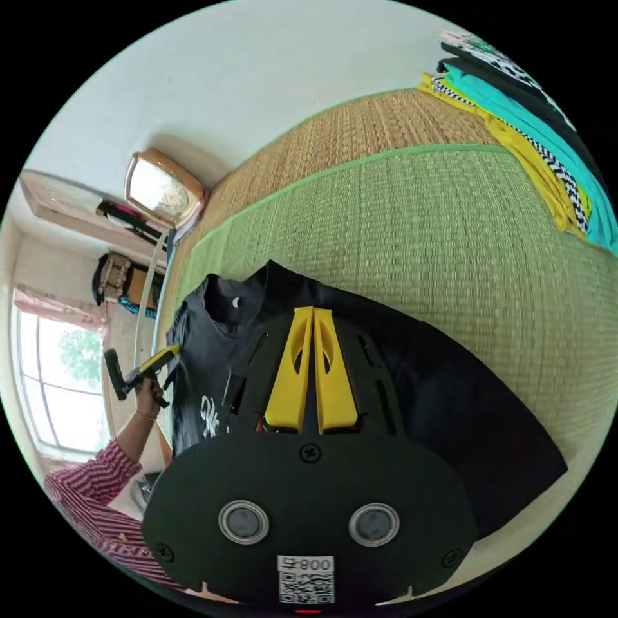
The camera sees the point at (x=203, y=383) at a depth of eleven inches.
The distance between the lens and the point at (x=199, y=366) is twelve inches.
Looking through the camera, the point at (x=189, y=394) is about twelve inches away.
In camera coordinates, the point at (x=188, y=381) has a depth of thirteen inches.
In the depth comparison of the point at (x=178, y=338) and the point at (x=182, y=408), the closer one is the point at (x=182, y=408).
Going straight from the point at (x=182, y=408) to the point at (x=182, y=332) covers seven inches.
